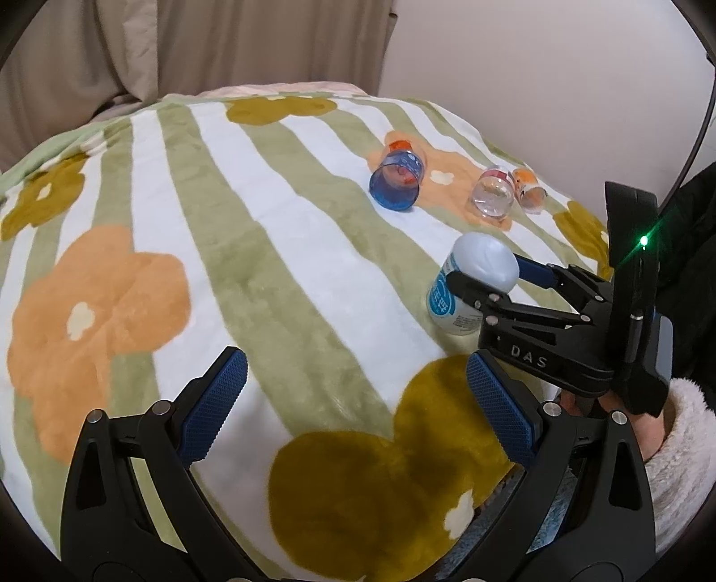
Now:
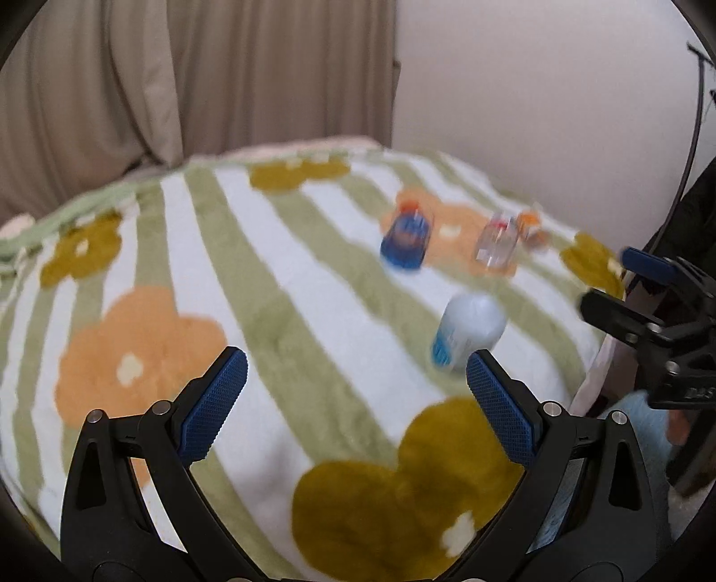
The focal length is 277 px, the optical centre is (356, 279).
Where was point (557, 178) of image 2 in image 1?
[551, 145]
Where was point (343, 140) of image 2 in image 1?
[329, 84]
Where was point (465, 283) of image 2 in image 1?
[459, 230]
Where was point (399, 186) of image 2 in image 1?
[388, 126]
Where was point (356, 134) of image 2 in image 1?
[342, 81]
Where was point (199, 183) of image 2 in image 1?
[172, 117]
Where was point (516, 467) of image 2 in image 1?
hidden
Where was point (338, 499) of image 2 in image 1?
[324, 478]
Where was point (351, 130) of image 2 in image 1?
[337, 77]
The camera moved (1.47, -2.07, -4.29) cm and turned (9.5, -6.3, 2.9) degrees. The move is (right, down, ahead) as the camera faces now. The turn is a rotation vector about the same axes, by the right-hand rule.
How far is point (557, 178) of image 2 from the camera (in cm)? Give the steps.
Same point in image 1: (551, 145)
Lens distortion: too large to triangulate
Depth ≈ 61.6 cm
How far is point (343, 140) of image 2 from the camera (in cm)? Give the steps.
Same point in image 1: (329, 84)
Lens distortion: too large to triangulate
Depth ≈ 103.5 cm
